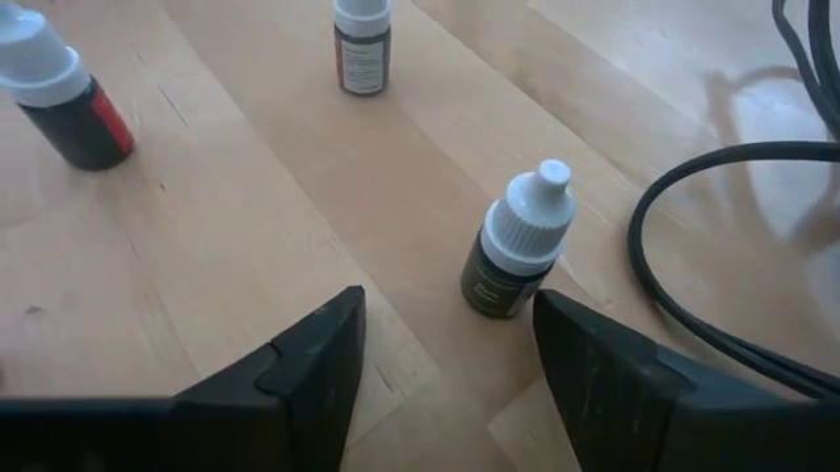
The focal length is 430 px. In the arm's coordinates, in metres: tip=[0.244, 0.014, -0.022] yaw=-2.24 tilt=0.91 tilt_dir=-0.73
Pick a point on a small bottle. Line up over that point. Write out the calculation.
Small bottle: at (520, 243)
Where the gripper would land: (461, 308)
Offset right in the image ~ 0.006 m
Offset up in the image ~ 0.001 m
Image right, in the arm's axes = (cos(yaw), sin(yaw)) = (cos(-2.24), sin(-2.24)) = (-0.620, -0.784)
Image up, in the arm's axes = (-sin(yaw), cos(yaw)) = (0.784, -0.620)
Move = offset right * image right + offset up * image up = 0.006 * (-0.620, -0.784) + 0.001 * (0.784, -0.620) = (-0.003, -0.005) m
Target = tip + move = (0.244, 0.014) + (-0.003, -0.005) = (0.241, 0.009) m
Length of the move = sqrt((-0.003)**2 + (-0.005)**2) = 0.006 m
Already lined up (within 0.02 m)? 0.006 < 0.02, so yes
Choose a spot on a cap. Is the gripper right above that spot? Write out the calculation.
Cap: at (529, 216)
Where the gripper would land: (461, 308)
Offset right in the image ~ 0.006 m
Offset up in the image ~ 0.002 m
Image right, in the arm's axes = (cos(yaw), sin(yaw)) = (cos(-2.24), sin(-2.24)) = (-0.620, -0.784)
Image up, in the arm's axes = (-sin(yaw), cos(yaw)) = (0.784, -0.620)
Move = offset right * image right + offset up * image up = 0.006 * (-0.620, -0.784) + 0.002 * (0.784, -0.620) = (-0.002, -0.006) m
Target = tip + move = (0.244, 0.014) + (-0.002, -0.006) = (0.242, 0.008) m
Length of the move = sqrt((-0.002)**2 + (-0.006)**2) = 0.006 m
Lined up (within 0.02 m)? 0.006 < 0.02, so yes
